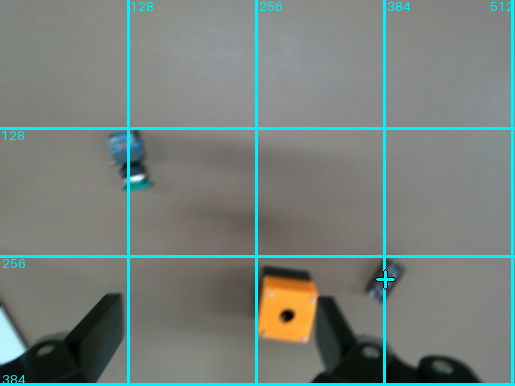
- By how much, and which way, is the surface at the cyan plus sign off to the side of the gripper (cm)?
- Right by 22.0 centimetres.
